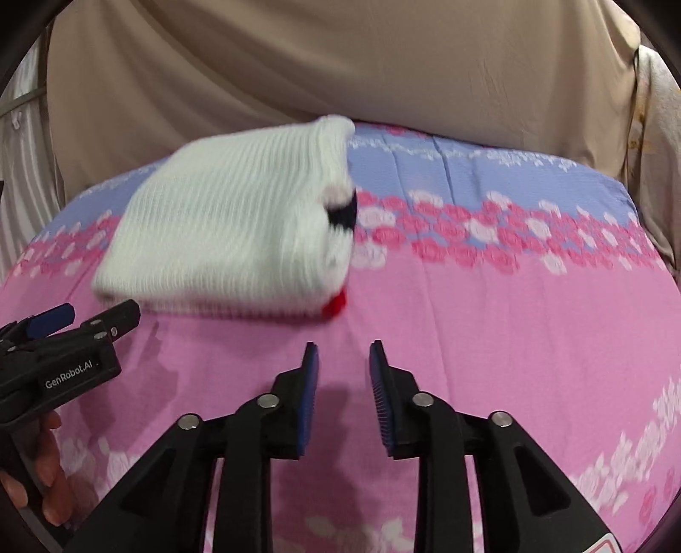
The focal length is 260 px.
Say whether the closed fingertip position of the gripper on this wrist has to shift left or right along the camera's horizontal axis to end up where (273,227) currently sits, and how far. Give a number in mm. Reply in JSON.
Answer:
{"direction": "left", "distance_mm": 41}

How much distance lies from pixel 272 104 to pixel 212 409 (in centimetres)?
47.3

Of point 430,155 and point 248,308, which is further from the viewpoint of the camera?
point 430,155

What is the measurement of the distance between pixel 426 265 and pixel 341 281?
77 mm

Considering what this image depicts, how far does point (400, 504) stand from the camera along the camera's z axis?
88 millimetres

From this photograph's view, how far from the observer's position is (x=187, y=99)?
337 mm

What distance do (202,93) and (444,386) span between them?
55.3 centimetres

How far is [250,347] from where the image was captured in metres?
0.146

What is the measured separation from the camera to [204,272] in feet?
0.459

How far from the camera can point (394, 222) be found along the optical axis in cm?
22.1

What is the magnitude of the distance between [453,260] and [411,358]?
9.1 centimetres

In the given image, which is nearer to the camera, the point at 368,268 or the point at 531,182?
the point at 368,268

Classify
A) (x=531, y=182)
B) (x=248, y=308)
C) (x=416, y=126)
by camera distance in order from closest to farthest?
(x=248, y=308) < (x=531, y=182) < (x=416, y=126)

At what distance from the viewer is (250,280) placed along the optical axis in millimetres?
137

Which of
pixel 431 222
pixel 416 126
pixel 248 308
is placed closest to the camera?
pixel 248 308

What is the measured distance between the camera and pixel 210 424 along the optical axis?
0.072 metres

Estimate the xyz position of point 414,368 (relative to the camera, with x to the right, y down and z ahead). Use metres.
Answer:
(0.039, 0.046, 0.135)

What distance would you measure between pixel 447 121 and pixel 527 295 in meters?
0.341

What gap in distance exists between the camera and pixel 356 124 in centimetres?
39.1

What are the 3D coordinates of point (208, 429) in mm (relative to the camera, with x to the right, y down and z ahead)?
(-45, 48, 69)

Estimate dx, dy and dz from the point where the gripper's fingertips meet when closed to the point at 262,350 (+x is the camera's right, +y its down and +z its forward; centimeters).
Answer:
(-4.8, 0.2, 1.6)

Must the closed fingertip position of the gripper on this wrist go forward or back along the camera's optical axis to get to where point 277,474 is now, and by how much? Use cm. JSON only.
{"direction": "back", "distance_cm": 3.1}

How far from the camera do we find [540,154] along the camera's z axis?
322 millimetres

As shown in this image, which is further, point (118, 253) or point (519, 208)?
point (519, 208)

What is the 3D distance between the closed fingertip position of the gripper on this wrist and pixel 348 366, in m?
0.012

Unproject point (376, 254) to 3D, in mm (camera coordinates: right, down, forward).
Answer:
(25, -23, 195)

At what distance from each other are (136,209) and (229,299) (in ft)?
0.472
